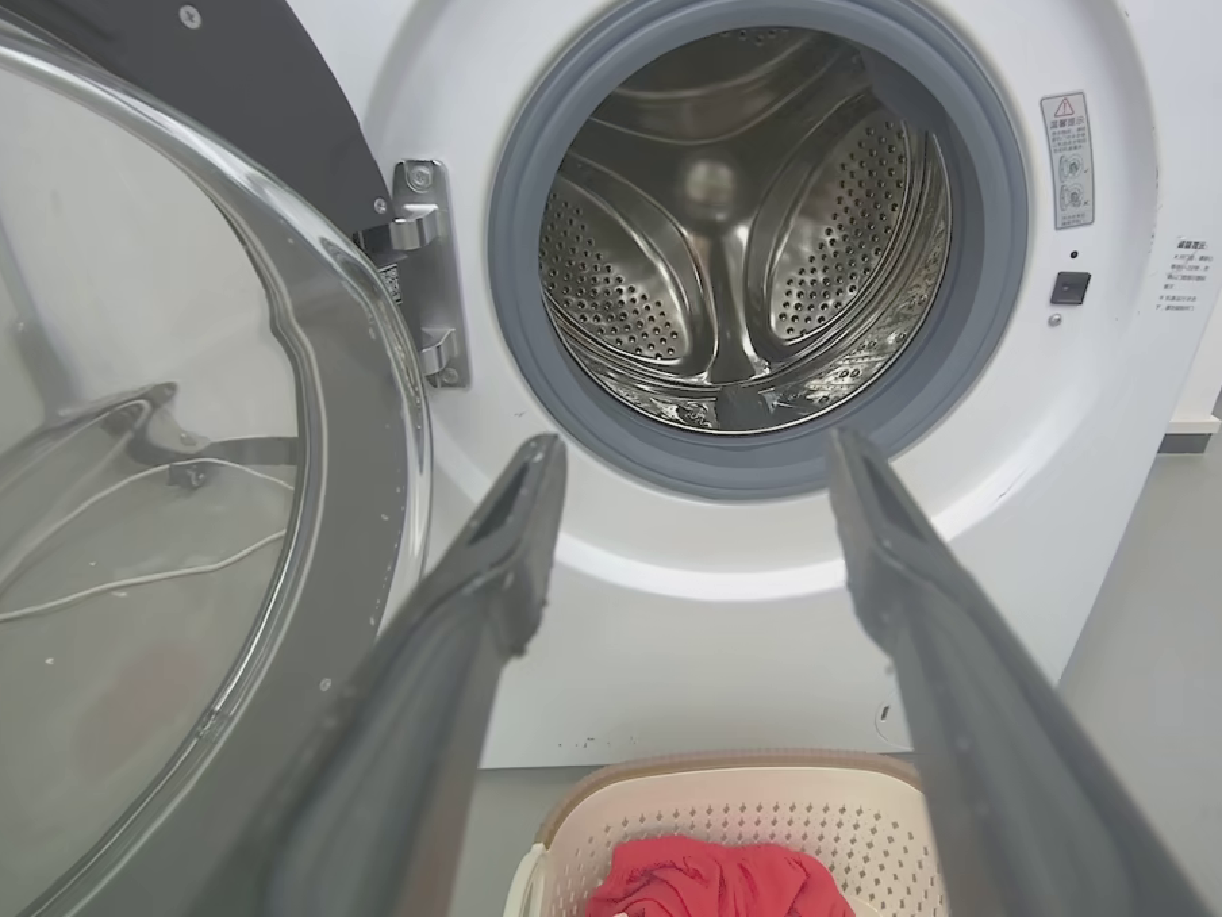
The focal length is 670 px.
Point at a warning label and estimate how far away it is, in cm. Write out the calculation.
Location: (1060, 107)
Edges: (1062, 95), (1078, 225)
Apparent size = √((1078 - 1062)² + (225 - 95)²) = 131 px
Physical size ≈ 8.0 cm
Distance = focal length × physical size / apparent size = 670 × 8.0 / 131 = 40.9 cm
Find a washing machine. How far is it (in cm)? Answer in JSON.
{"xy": [688, 204], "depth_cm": 76.6}
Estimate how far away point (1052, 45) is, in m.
0.37
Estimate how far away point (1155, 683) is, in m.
0.75
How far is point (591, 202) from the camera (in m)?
0.75
